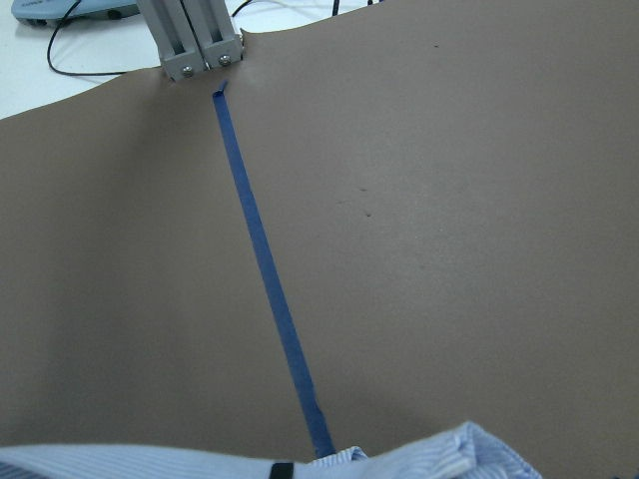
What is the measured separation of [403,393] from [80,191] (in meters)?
0.27

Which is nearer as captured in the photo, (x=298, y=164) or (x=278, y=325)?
(x=278, y=325)

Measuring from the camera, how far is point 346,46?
1.299 feet

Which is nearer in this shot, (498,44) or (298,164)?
(298,164)

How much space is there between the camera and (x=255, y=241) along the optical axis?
1.005 feet

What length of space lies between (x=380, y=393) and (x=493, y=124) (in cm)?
20.8

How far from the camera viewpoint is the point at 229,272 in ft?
0.97

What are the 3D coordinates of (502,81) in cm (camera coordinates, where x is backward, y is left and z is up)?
(-35.3, -13.9, 12.0)

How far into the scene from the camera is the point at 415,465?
0.591 feet

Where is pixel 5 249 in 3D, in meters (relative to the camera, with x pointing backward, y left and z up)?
(-0.328, 0.225, -0.009)

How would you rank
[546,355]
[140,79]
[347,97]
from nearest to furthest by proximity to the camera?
[546,355]
[347,97]
[140,79]

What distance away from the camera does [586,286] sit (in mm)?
263

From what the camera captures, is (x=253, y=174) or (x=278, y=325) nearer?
(x=278, y=325)

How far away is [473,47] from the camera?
0.38 meters

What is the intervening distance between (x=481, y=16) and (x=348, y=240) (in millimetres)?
246

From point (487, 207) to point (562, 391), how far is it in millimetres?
118

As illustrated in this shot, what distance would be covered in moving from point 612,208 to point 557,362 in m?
0.11

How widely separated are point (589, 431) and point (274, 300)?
0.18 m

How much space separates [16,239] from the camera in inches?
13.07

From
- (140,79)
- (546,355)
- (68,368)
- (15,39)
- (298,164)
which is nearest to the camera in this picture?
(546,355)

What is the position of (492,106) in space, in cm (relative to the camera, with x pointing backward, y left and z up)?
(-34.1, -12.7, 9.7)

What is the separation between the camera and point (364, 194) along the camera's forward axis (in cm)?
31.5

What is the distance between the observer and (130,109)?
1.268 ft
